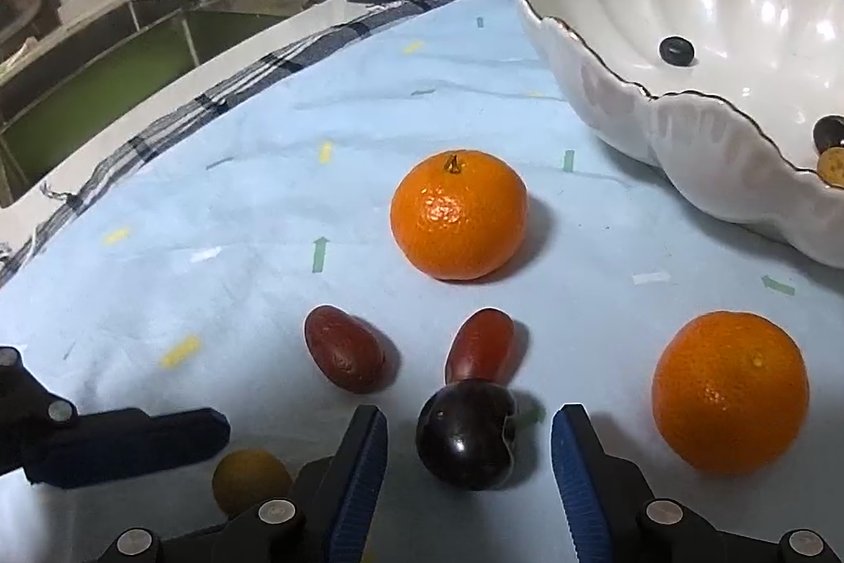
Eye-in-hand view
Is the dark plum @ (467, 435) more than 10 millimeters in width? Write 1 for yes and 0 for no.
1
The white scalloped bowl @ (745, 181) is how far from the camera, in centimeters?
around 12.8 centimeters
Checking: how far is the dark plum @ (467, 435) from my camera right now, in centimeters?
around 11.5 centimeters
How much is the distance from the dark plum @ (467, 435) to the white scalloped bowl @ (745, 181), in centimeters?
around 10.6 centimeters
